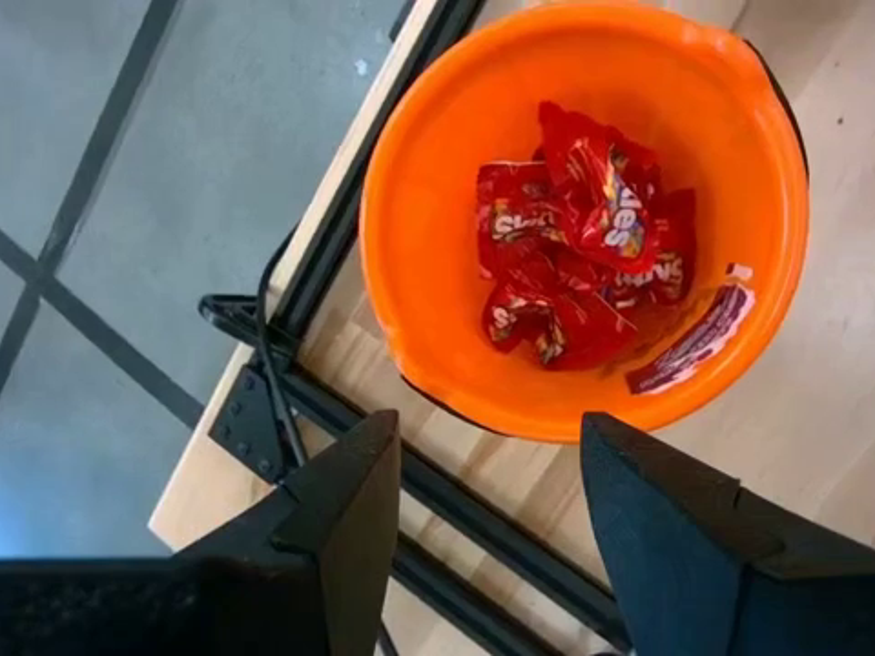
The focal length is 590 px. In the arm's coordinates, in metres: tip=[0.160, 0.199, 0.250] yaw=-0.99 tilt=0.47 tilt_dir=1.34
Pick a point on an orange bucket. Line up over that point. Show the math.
Orange bucket: at (658, 73)
Spot straight below the gripper: (590, 369)
Offset right in the picture: about 0.030 m
Offset up in the picture: about 0.121 m
Picture right, in the arm's axes = (cos(yaw), sin(yaw)) = (cos(-0.99), sin(-0.99)) = (0.549, -0.836)
Picture up, in the arm's axes = (-sin(yaw), cos(yaw)) = (0.836, 0.549)
Move = offset right * picture right + offset up * picture up = 0.030 * (0.549, -0.836) + 0.121 * (0.836, 0.549) = (0.118, 0.041) m
New position = tip + move = (0.160, 0.199) + (0.118, 0.041) = (0.278, 0.240) m
Distance to move = sqrt(0.118^2 + 0.041^2) = 0.125 m
Lined up already (within 0.02 m)? 0.125 >= 0.02, so no
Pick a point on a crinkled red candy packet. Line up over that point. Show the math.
Crinkled red candy packet: at (586, 230)
Spot straight below the gripper: (590, 369)
Offset right in the picture: about 0.000 m
Offset up in the picture: about 0.065 m
Picture right, in the arm's axes = (cos(yaw), sin(yaw)) = (cos(-0.99), sin(-0.99)) = (0.549, -0.836)
Picture up, in the arm's axes = (-sin(yaw), cos(yaw)) = (0.836, 0.549)
Move = offset right * picture right + offset up * picture up = 0.000 * (0.549, -0.836) + 0.065 * (0.836, 0.549) = (0.054, 0.036) m
New position = tip + move = (0.160, 0.199) + (0.054, 0.036) = (0.214, 0.235) m
Distance to move = sqrt(0.054^2 + 0.036^2) = 0.065 m
Lined up already (within 0.02 m)? 0.065 >= 0.02, so no
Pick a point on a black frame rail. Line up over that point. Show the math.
Black frame rail: at (245, 430)
Spot straight below the gripper: (590, 369)
Offset right in the picture: about -0.235 m
Offset up in the picture: about -0.050 m
Picture right, in the arm's axes = (cos(yaw), sin(yaw)) = (cos(-0.99), sin(-0.99)) = (0.549, -0.836)
Picture up, in the arm's axes = (-sin(yaw), cos(yaw)) = (0.836, 0.549)
Move = offset right * picture right + offset up * picture up = -0.235 * (0.549, -0.836) + (-0.050) * (0.836, 0.549) = (-0.171, 0.169) m
New position = tip + move = (0.160, 0.199) + (-0.171, 0.169) = (-0.011, 0.368) m
Distance to move = sqrt((-0.171)^2 + 0.169^2) = 0.240 m
Lined up already (within 0.02 m)? 0.240 >= 0.02, so no
